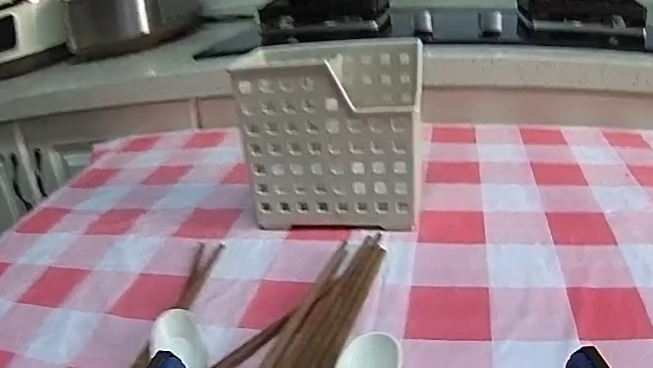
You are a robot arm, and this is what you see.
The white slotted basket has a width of 14.5 centimeters.
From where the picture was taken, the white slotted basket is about 39.8 centimeters away.
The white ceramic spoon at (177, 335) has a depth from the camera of 30.8 centimeters.
